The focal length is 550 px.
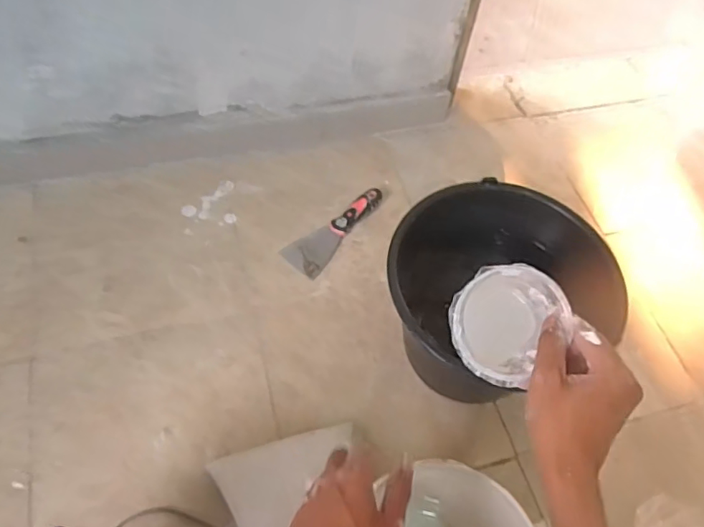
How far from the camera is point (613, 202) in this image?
3.124ft

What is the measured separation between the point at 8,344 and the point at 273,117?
51.0 centimetres

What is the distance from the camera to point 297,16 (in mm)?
784

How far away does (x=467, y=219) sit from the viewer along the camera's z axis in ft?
2.172

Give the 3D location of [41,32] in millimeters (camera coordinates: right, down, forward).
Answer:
(-389, -290, 703)

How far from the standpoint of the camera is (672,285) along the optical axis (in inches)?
33.94

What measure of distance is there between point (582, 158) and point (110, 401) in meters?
0.869

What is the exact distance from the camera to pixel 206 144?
88.7cm

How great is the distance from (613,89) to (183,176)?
86.0 centimetres

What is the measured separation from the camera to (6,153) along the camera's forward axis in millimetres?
816

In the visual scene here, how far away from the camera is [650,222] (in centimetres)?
93.1

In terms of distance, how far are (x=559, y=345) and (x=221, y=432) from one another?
0.456 m

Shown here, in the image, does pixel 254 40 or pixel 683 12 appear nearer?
pixel 254 40

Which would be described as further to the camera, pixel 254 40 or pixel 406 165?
pixel 406 165

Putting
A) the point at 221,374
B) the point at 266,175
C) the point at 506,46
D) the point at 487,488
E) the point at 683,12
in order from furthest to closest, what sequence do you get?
the point at 683,12 > the point at 506,46 > the point at 266,175 > the point at 221,374 > the point at 487,488

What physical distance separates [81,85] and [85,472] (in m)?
0.514

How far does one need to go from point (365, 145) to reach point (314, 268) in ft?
0.897

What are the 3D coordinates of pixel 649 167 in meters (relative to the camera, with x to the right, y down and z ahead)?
(0.543, -0.174, 1.002)

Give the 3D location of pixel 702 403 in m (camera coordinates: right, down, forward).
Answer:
(0.492, 0.197, 0.760)

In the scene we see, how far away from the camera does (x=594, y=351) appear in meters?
0.406

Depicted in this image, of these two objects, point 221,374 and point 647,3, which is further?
point 647,3

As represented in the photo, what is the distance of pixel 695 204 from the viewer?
957mm

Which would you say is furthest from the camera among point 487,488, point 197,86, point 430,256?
point 197,86
